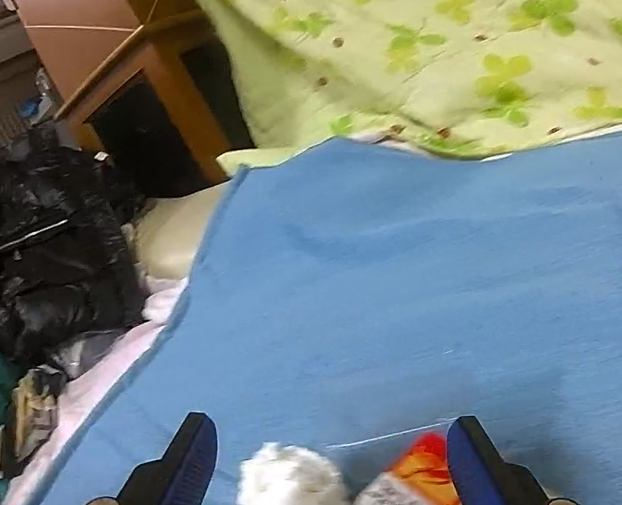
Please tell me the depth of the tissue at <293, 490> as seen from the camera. 20.3 cm
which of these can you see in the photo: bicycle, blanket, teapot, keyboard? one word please blanket
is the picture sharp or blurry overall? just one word blurry
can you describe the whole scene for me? a blue fabric surface fills most of the view, with a light green cloth with a leafy pattern along the top. a crumpled white thing and an orange-red packet sit at the bottom between two dark gripper fingers. on the left there's a shiny black puffy item and some brown wooden furniture with dark panels.
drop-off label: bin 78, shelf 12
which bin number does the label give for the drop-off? the label says bin 78.
